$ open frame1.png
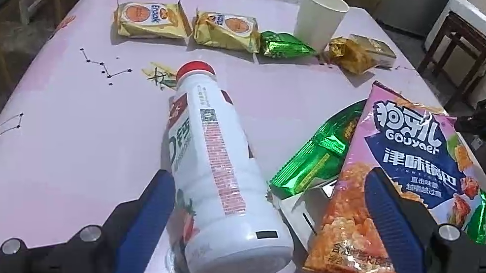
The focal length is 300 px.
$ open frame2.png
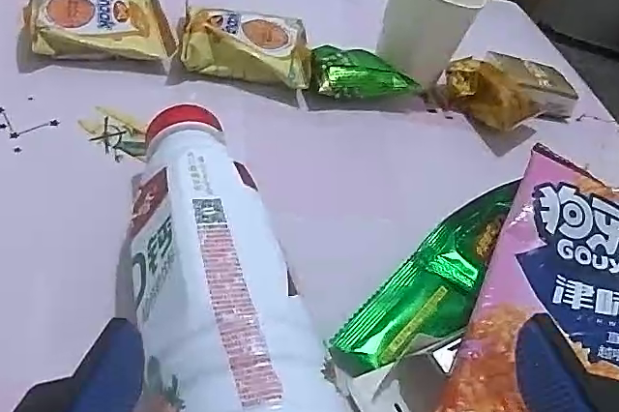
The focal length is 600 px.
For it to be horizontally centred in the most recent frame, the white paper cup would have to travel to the left.
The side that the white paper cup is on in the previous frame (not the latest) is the right.
